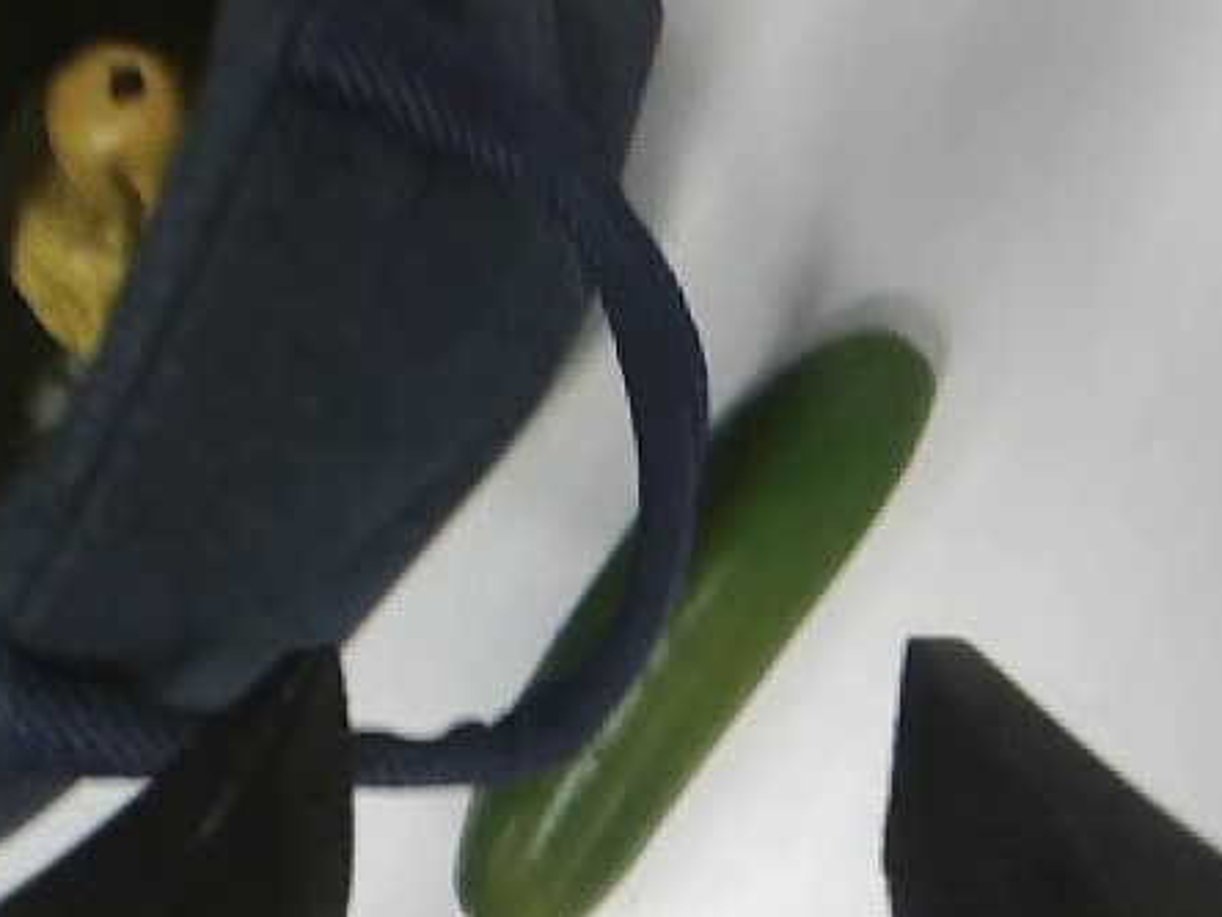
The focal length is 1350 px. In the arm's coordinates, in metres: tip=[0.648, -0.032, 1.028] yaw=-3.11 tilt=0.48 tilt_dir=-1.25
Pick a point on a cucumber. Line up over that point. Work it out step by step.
Cucumber: pixel (711, 629)
Where the gripper would land: (722, 590)
Offset right in the picture ≈ -0.002 m
Offset up in the picture ≈ -0.009 m
Picture right, in the arm's axes = (cos(yaw), sin(yaw)) = (cos(-3.11), sin(-3.11)) = (-1.000, -0.032)
Picture up, in the arm's axes = (-sin(yaw), cos(yaw)) = (0.032, -1.000)
Move = offset right * picture right + offset up * picture up = -0.002 * (-1.000, -0.032) + (-0.009) * (0.032, -1.000) = (0.002, 0.009) m
Goal = tip + move = (0.648, -0.032) + (0.002, 0.009) = (0.650, -0.023) m
Distance to move = sqrt(0.002^2 + 0.009^2) = 0.009 m
Lined up already (within 0.02 m)? 0.009 < 0.02, so yes
